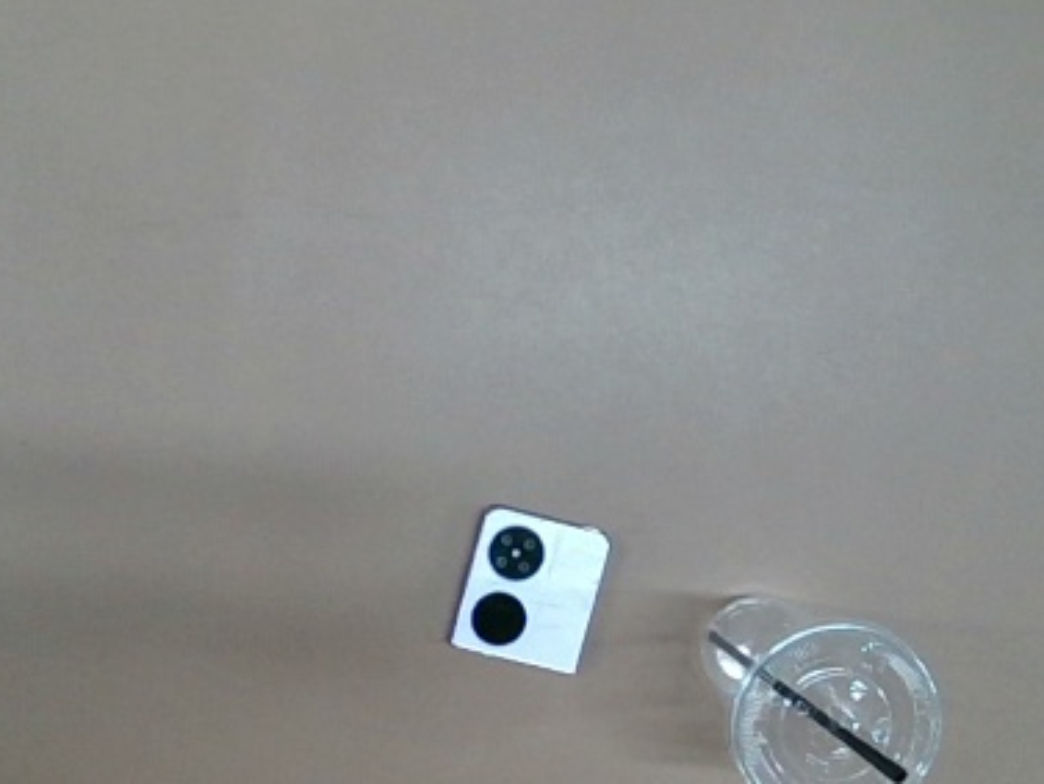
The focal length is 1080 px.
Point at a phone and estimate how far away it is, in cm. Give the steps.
Location: (535, 574)
Edge pixels: (513, 659), (549, 520)
Span in the image = sqrt((549 - 513)**2 + (659 - 520)**2) = 144 px
Actual span ~ 8.4 cm
Distance from the camera = focal length * actual span / span in the image = 1080 * 8.4 / 144 = 63.0 cm
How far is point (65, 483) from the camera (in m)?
0.617
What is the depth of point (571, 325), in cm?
60.5
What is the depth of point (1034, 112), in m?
0.589
